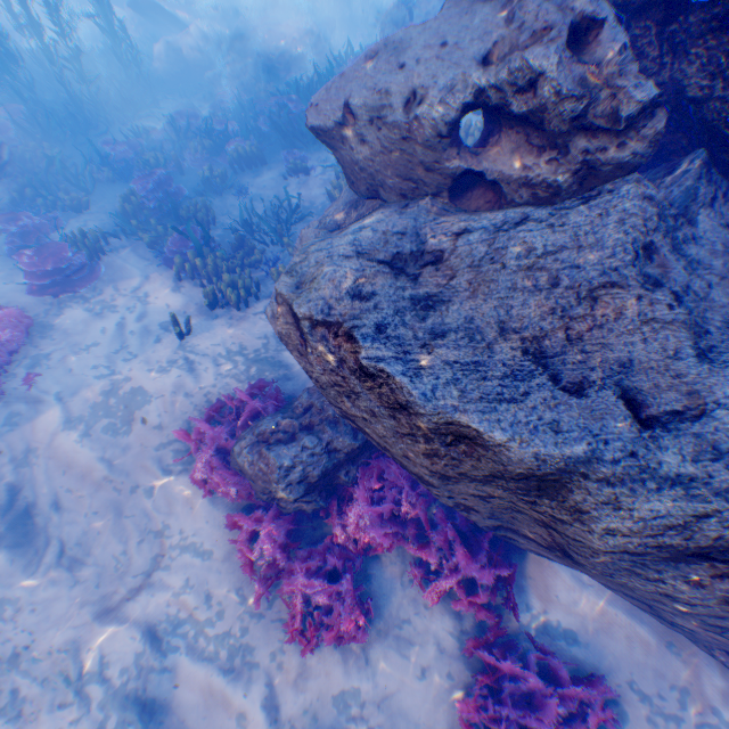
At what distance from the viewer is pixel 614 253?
136 inches

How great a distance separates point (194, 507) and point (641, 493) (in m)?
6.10

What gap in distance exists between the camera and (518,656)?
4770mm

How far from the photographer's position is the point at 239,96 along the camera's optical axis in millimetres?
15273

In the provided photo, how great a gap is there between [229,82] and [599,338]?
2085 centimetres

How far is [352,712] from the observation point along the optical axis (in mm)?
4629

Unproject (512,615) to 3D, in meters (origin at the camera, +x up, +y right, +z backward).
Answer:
(-3.43, 2.01, -4.97)

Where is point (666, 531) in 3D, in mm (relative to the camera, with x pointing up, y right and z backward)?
(-1341, 2431, -2930)

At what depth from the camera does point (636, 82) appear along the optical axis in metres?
3.18

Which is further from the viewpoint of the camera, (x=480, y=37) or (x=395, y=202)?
(x=395, y=202)

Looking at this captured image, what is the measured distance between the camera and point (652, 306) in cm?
332

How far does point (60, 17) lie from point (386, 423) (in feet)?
56.3

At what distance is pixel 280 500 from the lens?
5430mm

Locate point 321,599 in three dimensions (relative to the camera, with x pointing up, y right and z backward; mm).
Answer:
(-3181, -578, -4930)

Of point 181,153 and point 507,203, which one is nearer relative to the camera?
point 507,203

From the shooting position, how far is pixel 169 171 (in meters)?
12.3

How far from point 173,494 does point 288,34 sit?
2102 cm

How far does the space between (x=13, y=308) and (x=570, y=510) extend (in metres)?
10.5

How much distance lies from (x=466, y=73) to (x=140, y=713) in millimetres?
8564

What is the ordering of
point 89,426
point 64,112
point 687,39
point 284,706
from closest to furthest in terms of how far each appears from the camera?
point 687,39 → point 284,706 → point 89,426 → point 64,112

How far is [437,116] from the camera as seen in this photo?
389 centimetres

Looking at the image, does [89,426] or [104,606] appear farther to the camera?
[89,426]

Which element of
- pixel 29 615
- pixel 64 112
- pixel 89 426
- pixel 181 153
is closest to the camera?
pixel 29 615
